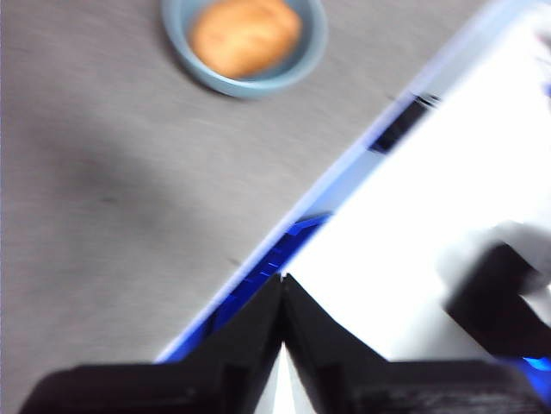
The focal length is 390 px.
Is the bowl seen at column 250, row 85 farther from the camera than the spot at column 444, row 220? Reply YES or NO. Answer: NO
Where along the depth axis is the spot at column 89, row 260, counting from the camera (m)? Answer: Its depth is about 0.290 m.
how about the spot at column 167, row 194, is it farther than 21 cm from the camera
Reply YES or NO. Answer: YES
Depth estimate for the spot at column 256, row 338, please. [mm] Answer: It's about 88 mm away.
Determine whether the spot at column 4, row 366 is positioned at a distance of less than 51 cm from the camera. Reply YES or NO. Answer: YES
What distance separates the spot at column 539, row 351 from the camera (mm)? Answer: 310 mm from the camera.
